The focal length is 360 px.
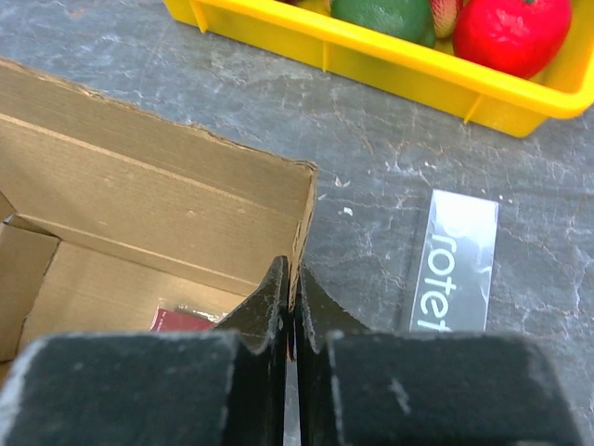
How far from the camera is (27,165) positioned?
0.575ft

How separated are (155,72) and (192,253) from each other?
214mm

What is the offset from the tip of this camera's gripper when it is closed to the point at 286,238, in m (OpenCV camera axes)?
(-0.002, -0.011, 0.020)

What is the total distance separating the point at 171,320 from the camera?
0.838 ft

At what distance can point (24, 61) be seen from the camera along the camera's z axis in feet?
1.172

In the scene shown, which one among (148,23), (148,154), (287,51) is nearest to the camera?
(148,154)

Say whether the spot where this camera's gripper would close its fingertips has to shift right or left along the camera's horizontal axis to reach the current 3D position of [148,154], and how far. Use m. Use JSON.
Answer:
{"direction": "left", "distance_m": 0.058}

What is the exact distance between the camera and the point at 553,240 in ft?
0.862

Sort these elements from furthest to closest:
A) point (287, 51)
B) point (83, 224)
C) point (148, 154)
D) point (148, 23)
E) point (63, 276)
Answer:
point (148, 23) → point (287, 51) → point (63, 276) → point (83, 224) → point (148, 154)

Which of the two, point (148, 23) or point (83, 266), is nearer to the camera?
point (83, 266)

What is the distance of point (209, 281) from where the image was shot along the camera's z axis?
24.9 centimetres

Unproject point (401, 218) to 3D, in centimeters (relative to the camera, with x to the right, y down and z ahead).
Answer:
(8.1, -0.4, 27.7)

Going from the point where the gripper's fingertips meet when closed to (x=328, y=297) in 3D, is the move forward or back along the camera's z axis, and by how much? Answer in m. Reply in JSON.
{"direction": "back", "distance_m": 0.047}

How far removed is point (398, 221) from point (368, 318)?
7.6 cm

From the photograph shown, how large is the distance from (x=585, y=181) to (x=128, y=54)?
16.28 inches

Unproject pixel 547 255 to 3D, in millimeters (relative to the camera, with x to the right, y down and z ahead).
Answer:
(182, 23, 260)

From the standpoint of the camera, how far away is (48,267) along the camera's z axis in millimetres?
257

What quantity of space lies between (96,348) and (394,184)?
274 millimetres

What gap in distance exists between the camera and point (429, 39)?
0.893ft

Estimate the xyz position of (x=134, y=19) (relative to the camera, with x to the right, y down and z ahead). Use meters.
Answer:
(-0.163, -0.206, 0.363)

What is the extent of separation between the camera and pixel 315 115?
0.311 m

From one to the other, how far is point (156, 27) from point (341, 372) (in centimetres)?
41.2

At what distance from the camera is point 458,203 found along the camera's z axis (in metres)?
0.238

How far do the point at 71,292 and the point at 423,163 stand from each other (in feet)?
0.927

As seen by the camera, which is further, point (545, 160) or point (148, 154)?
point (545, 160)

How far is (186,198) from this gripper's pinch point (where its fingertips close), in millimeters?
60

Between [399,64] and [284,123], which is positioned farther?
[284,123]
